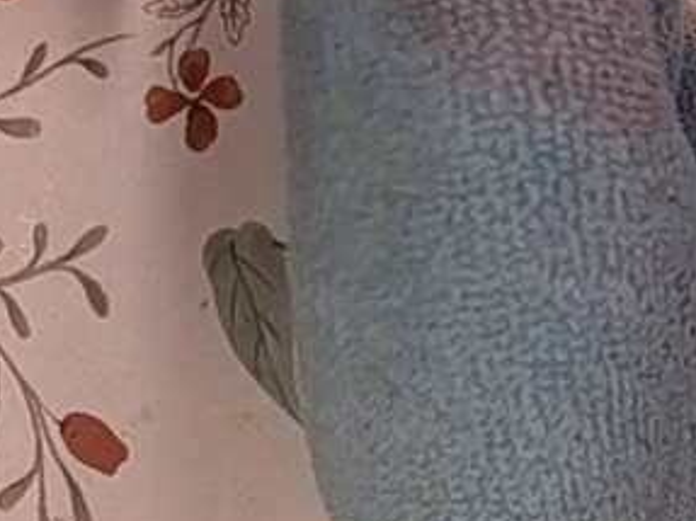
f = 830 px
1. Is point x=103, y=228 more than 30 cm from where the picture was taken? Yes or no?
No
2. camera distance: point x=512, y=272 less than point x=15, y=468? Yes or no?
Yes
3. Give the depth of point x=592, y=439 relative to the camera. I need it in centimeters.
6.9
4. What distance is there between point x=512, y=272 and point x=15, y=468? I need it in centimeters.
8.9
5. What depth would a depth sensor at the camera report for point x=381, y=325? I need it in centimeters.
7.5
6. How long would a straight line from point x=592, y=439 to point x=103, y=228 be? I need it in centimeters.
8.2
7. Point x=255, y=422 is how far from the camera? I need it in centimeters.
12.0
